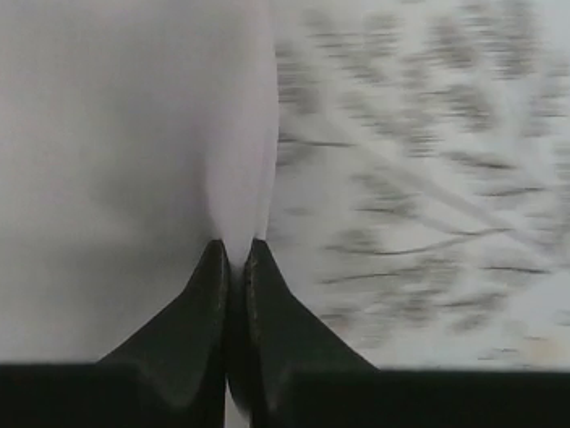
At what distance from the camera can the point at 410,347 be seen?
180 mm

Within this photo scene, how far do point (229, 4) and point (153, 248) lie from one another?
0.064 metres

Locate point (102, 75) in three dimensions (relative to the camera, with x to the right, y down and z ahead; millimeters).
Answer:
(-44, -34, 150)

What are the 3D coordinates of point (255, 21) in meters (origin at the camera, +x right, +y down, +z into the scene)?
(-0.007, -0.047, 0.153)

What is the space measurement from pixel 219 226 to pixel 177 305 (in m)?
0.060

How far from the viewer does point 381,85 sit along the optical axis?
6.40 inches

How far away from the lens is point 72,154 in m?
0.153

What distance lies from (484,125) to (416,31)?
3.1 cm

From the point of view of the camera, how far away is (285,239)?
167 mm

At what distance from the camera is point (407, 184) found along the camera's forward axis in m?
0.169

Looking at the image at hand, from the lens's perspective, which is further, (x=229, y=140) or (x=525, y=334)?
(x=525, y=334)

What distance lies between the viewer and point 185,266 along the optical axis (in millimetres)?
163

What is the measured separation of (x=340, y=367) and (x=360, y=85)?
0.098 metres

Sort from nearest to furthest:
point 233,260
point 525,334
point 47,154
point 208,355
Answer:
point 208,355, point 233,260, point 47,154, point 525,334

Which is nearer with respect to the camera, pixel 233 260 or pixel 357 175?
pixel 233 260

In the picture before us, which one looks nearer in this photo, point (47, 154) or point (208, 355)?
point (208, 355)

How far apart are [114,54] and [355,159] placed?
66 millimetres

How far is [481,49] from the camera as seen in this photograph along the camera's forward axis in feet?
0.541

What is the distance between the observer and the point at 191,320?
0.096 meters

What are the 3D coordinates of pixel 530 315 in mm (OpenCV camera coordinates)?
(68, 28, 184)

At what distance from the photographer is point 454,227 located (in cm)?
17.4

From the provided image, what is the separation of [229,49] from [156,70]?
0.061 feet

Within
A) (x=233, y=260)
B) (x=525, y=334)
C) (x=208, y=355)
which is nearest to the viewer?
(x=208, y=355)
